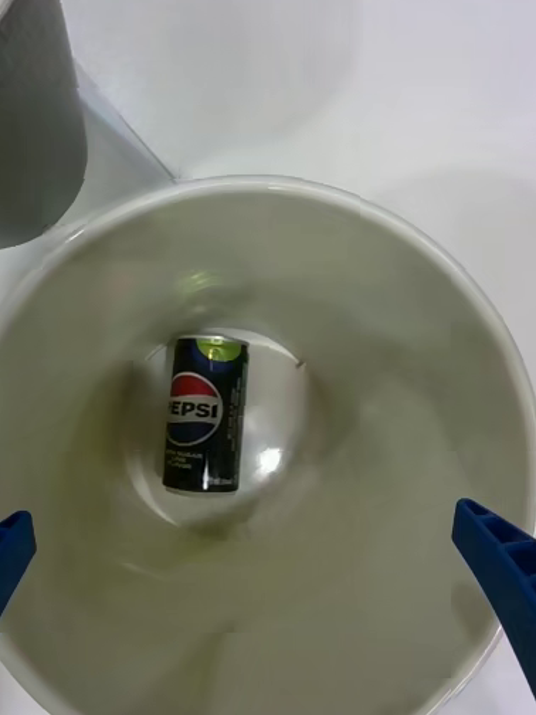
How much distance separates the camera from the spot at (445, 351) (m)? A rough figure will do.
Its depth is about 0.24 m.
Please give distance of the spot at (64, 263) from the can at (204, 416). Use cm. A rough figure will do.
Roughly 18 cm in a straight line.
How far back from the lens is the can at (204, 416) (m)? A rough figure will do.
It's 0.36 m away.
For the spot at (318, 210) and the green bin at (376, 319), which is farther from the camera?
Looks like the green bin at (376, 319).
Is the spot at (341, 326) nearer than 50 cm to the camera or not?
Yes
